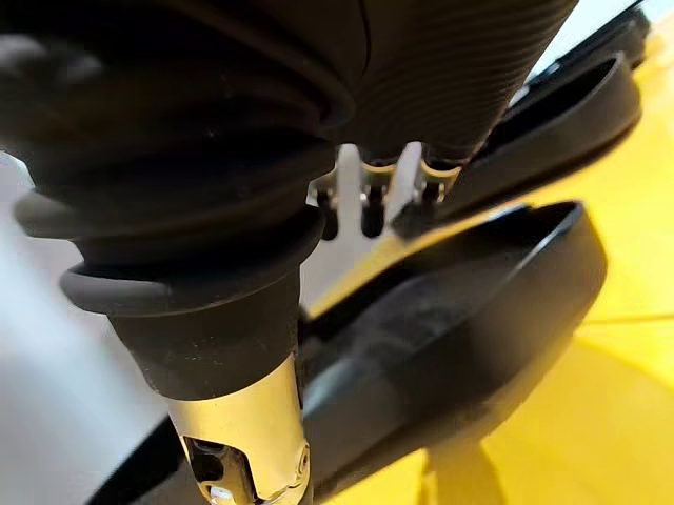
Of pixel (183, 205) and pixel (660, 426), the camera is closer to pixel (183, 205).
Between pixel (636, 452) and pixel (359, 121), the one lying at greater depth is pixel (636, 452).
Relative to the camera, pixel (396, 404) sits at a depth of 16.5 cm.
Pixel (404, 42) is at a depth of 6.2 cm.
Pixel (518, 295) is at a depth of 16.4 cm.
